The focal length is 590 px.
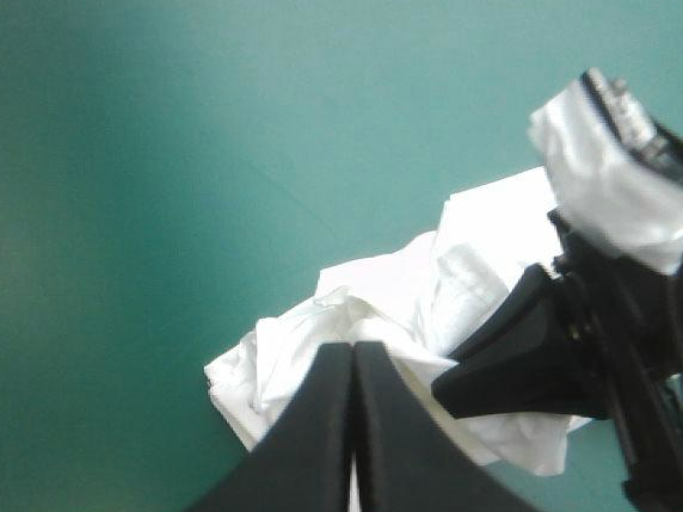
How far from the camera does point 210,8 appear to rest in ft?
1.551

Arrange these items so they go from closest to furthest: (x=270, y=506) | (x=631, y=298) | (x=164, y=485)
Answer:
(x=270, y=506), (x=631, y=298), (x=164, y=485)

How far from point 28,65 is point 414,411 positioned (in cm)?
47.2

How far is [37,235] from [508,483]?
34.8cm

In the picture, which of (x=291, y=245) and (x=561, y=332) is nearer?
(x=561, y=332)

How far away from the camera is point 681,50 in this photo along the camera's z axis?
47.0 centimetres

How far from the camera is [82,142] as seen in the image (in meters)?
0.433

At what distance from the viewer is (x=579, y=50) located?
0.468 m

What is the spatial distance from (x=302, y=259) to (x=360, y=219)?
0.050 m

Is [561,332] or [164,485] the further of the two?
[164,485]

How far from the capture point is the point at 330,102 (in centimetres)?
44.8

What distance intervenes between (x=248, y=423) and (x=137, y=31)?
1.029 ft

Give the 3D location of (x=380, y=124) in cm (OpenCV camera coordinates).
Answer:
(2.9, -10.0, 44.3)

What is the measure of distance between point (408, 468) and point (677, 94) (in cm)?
48.4

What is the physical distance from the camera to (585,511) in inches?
14.32

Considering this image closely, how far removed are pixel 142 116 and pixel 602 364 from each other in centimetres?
36.3

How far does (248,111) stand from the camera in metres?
0.444

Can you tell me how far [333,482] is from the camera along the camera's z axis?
72 millimetres

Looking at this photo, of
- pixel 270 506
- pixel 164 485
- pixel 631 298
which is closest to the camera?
pixel 270 506

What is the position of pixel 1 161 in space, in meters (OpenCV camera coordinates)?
(-0.243, -0.068, 0.427)

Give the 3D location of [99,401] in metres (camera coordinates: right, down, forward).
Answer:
(-0.151, 0.091, 0.378)

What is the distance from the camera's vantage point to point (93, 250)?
0.409 meters

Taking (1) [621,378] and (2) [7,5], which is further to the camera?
(2) [7,5]
